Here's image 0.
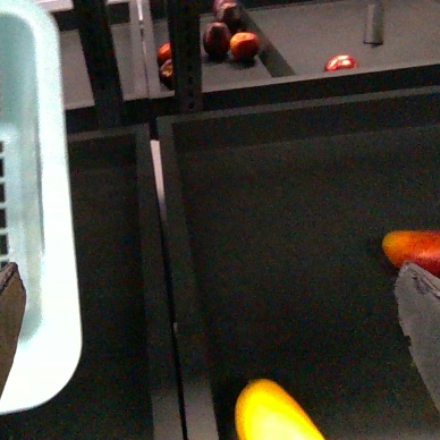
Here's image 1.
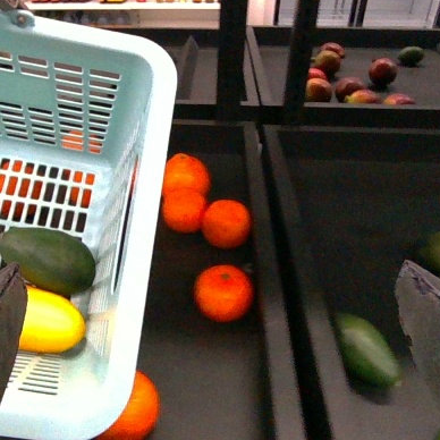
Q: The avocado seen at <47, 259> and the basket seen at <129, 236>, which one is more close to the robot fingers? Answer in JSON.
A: {"result": "basket"}
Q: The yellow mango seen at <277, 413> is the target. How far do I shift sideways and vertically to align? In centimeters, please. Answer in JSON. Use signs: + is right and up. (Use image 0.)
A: {"right_cm": 9.4, "up_cm": -32.1}
